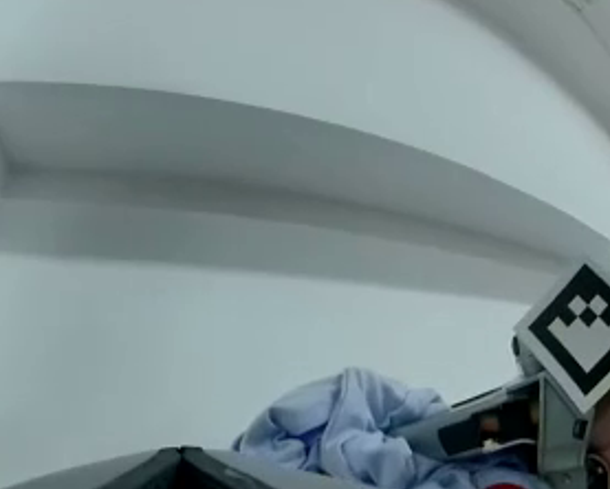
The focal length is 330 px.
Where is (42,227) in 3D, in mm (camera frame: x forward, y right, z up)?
(347, -337, 33)

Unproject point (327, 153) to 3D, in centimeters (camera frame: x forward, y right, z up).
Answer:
(49.4, 3.4, 12.9)

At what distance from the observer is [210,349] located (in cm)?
38.8

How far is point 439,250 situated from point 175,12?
2.005 feet

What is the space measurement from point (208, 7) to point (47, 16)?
0.685 ft

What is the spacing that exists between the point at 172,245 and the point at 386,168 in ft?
1.133

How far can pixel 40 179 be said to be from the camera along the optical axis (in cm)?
37.6

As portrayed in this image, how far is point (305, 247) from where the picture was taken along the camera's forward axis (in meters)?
0.536

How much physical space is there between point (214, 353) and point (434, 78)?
57.1cm

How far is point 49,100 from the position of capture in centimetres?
30.1

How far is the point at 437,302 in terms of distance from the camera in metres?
0.628

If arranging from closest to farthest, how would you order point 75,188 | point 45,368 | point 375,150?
point 45,368 < point 75,188 < point 375,150

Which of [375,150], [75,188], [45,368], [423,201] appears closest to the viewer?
[45,368]

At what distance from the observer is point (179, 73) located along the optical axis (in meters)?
0.364

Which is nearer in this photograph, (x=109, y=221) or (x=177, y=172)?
(x=109, y=221)

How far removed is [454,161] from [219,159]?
1.207ft

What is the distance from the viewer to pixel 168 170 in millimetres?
459

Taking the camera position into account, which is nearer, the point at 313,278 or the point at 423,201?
the point at 313,278

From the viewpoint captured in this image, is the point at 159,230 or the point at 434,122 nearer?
the point at 159,230

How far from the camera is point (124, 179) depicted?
440mm

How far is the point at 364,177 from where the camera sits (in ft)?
1.833

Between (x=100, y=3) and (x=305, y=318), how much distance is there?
501 millimetres

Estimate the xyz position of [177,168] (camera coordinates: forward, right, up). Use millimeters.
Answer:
(459, -178, 116)
